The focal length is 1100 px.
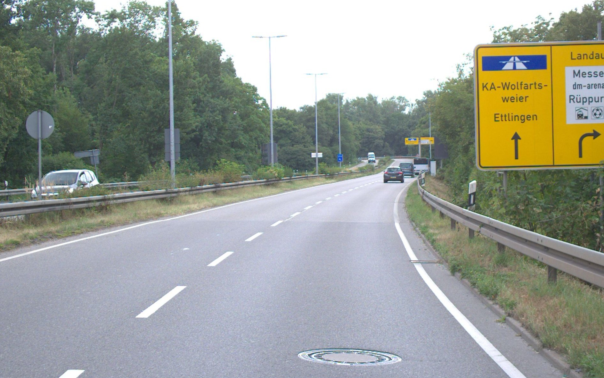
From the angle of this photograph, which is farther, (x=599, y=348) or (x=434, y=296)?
(x=434, y=296)

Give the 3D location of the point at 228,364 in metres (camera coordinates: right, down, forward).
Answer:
(-0.60, 1.40, 8.85)

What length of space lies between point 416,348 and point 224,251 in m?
11.0

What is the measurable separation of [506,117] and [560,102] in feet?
3.28

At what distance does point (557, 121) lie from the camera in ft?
64.6

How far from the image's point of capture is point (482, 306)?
1294cm

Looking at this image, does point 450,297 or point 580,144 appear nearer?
point 450,297

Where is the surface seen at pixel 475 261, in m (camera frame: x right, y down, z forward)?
(2.59, 1.07, 16.37)

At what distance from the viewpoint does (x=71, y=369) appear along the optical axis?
27.7 ft

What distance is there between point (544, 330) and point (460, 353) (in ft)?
3.04

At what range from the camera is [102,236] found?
2434cm

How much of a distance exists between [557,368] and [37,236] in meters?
15.2

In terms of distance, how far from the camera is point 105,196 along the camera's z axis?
3218 centimetres

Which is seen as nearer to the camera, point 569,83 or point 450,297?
point 450,297

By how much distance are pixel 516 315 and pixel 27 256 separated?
10084 millimetres

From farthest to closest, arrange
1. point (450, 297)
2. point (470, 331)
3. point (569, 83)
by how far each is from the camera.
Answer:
point (569, 83) > point (450, 297) > point (470, 331)

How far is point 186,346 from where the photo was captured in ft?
32.1

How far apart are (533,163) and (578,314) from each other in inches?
374

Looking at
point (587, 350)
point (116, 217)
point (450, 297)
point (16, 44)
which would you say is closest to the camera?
point (587, 350)

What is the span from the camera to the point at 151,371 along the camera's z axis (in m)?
8.46

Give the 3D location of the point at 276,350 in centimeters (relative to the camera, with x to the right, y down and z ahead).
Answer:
(-22, 140, 953)

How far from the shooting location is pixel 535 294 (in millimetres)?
12269

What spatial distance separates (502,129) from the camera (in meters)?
19.8
